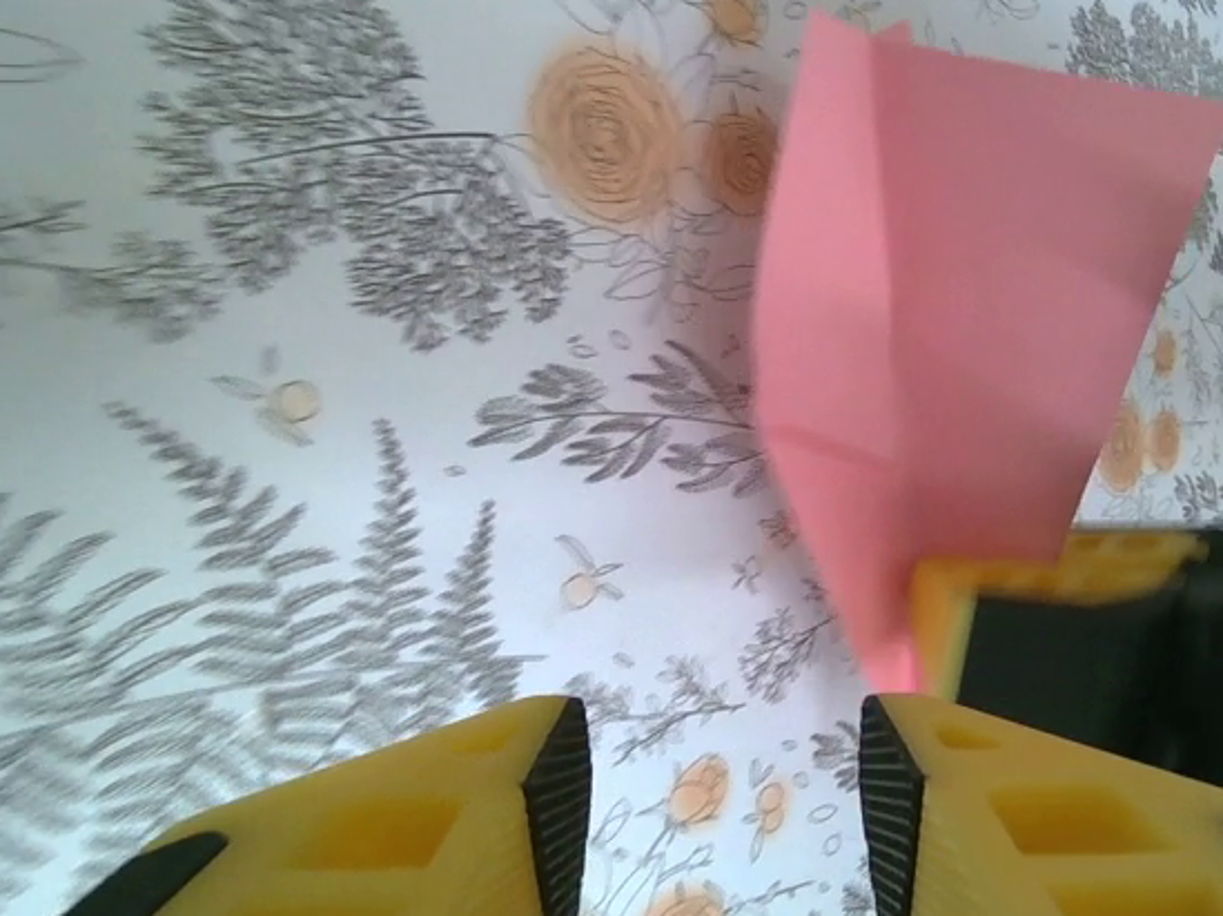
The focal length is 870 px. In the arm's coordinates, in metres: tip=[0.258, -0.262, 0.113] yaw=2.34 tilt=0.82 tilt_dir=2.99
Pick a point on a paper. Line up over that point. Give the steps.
Paper: at (976, 217)
Going straight down, the gripper lands at: (392, 596)
Error right in the image ≈ 0.107 m
Error up in the image ≈ 0.077 m
Image right, in the arm's axes = (cos(yaw), sin(yaw)) = (cos(2.34), sin(2.34)) = (-0.696, 0.718)
Image up, in the arm's axes = (-sin(yaw), cos(yaw)) = (-0.718, -0.696)
Move = error right · image right + error up · image up = 0.107 · (-0.696, 0.718) + 0.077 · (-0.718, -0.696) = (-0.130, 0.023) m
Target = tip + move = (0.258, -0.262) + (-0.130, 0.023) = (0.128, -0.239) m
Distance to move = √((-0.130)² + 0.023²) = 0.132 m
Lined up already (within 0.02 m)? 0.132 ≥ 0.02, so no
